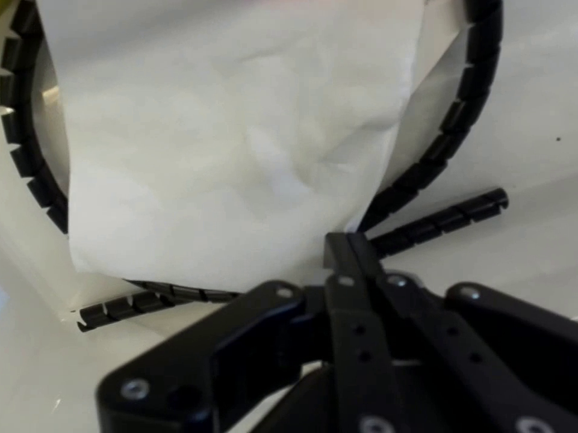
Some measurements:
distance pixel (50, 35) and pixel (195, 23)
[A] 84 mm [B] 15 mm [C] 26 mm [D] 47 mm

D

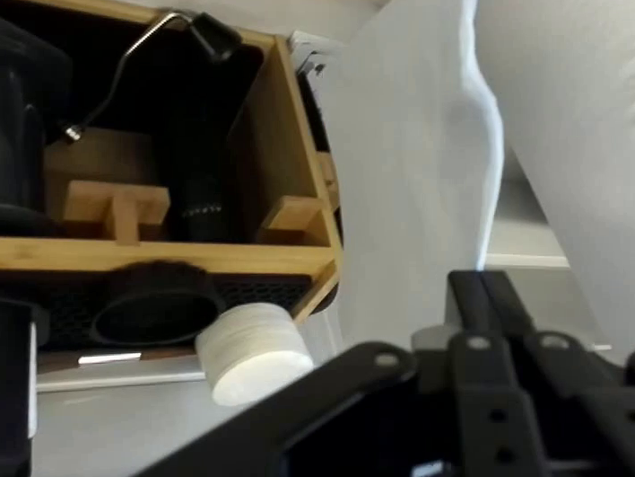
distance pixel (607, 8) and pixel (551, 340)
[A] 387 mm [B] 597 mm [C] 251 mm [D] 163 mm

C

